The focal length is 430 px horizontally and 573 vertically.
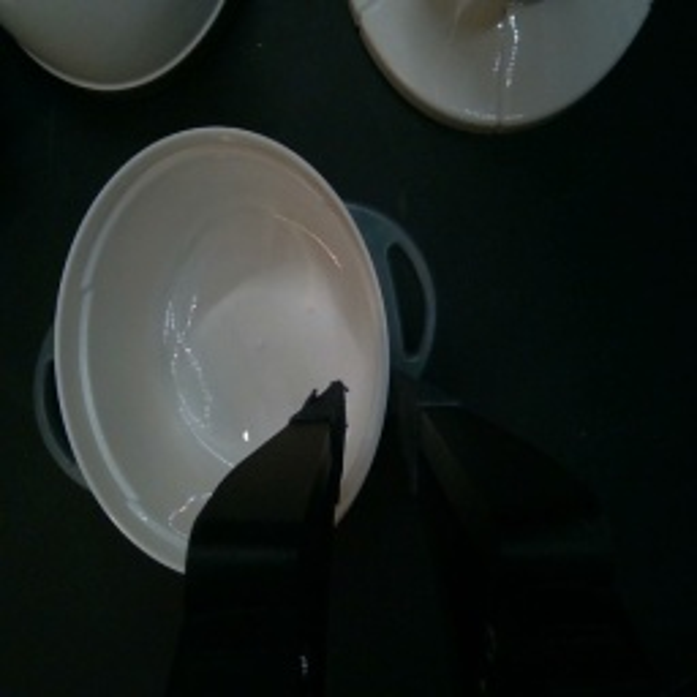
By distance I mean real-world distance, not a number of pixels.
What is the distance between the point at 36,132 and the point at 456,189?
18.5cm

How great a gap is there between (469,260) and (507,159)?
0.112 ft

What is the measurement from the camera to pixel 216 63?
0.181m

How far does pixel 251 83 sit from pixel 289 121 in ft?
0.068

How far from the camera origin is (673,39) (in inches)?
6.57

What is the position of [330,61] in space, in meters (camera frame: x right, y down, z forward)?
(-0.007, -0.090, 0.177)

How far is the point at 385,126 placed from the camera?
17.7 centimetres

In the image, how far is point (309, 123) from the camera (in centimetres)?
17.9

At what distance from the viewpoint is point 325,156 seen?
0.586 ft

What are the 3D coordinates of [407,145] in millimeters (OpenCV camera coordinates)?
(24, -63, 176)

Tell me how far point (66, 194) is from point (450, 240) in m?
0.169

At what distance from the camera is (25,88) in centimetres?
18.8

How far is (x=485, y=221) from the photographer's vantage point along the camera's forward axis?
6.86 inches

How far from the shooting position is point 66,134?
0.188 meters

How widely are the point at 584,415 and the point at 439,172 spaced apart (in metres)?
0.094

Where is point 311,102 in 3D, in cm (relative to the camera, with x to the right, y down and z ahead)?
(-1.5, -7.8, 17.9)

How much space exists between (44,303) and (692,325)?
27.4 centimetres

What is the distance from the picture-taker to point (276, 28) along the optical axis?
17.9cm
